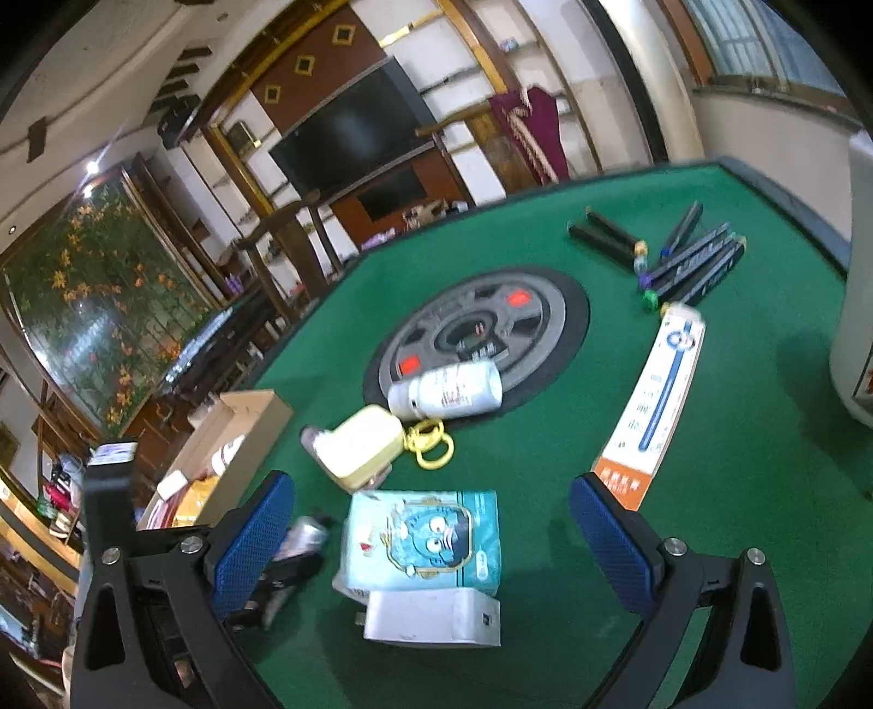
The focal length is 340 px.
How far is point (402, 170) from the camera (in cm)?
205.3
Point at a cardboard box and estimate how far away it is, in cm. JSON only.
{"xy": [216, 429], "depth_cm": 45.4}
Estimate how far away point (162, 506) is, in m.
0.316
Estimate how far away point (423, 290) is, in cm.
45.2
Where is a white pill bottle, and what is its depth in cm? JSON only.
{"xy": [468, 387], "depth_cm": 21.7}
